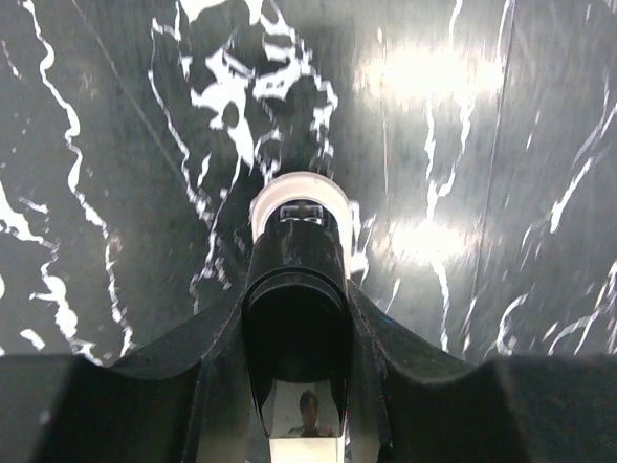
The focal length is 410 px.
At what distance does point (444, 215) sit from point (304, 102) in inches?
2.68

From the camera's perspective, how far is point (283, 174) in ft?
0.51

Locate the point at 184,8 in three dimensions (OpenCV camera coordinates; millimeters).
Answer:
(-41, -75, 136)

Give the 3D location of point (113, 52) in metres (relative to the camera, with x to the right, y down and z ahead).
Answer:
(-0.068, -0.062, 0.141)

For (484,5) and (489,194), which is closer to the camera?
(484,5)

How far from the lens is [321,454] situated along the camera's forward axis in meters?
0.15

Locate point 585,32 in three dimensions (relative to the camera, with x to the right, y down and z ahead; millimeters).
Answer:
(92, -66, 137)

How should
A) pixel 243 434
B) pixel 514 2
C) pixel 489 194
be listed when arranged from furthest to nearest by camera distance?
pixel 489 194
pixel 514 2
pixel 243 434

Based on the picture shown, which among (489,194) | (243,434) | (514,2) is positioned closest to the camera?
(243,434)

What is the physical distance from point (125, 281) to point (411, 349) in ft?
0.43

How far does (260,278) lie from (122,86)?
0.286ft

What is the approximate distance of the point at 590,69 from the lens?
0.14 metres

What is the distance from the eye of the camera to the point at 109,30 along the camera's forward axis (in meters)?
0.14

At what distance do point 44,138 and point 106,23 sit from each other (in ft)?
0.16

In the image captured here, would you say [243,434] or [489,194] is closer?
[243,434]

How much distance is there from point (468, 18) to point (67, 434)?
153 mm

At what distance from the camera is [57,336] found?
0.18 m

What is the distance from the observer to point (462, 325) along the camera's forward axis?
0.572 ft

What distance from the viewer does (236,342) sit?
0.317 ft

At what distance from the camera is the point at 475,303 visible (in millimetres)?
171

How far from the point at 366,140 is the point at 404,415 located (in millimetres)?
106

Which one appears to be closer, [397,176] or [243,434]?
[243,434]

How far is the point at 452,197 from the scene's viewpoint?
6.15 inches
